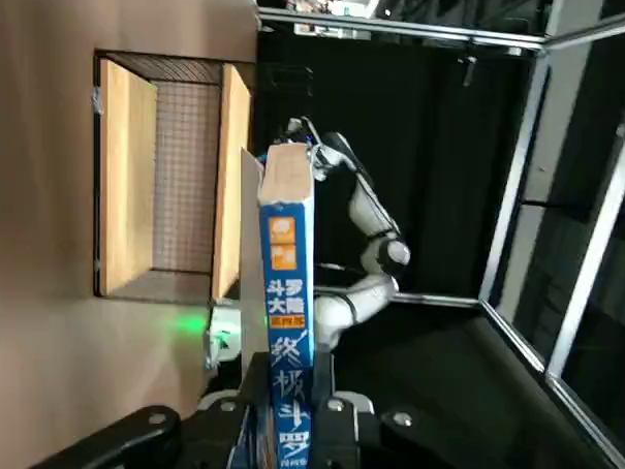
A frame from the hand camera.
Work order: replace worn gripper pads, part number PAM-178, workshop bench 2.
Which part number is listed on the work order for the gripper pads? The part number listed is PAM-178.
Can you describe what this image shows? A black gripper holds a book with a blue spine and Chinese lettering, with a white robot arm, a wood-sided wire box and a metal frame behind it.
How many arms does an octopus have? Eight
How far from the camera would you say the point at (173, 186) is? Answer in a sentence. Its depth is about 65.9 centimeters.
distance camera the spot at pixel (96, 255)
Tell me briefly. Close to 50.0 centimeters.
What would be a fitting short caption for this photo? Robot gripper holding a blue book
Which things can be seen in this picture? Book, gripper, white robot arm, wood-sided wire box, metal frame
